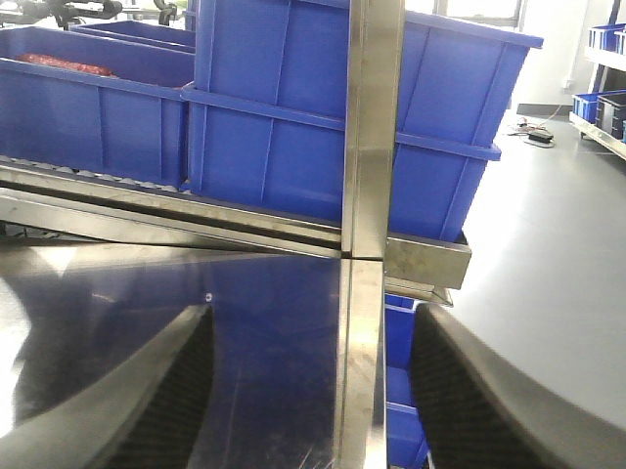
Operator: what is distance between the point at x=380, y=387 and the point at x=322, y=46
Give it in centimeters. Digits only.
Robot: 46
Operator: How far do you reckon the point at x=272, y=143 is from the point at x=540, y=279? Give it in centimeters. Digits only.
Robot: 178
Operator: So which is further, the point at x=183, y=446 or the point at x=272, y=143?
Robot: point at x=272, y=143
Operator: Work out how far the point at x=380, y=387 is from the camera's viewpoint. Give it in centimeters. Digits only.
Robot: 46
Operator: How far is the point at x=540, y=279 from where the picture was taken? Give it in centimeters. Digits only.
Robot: 213
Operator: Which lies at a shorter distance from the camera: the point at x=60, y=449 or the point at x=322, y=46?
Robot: point at x=60, y=449
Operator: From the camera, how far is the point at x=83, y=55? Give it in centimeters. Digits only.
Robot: 109
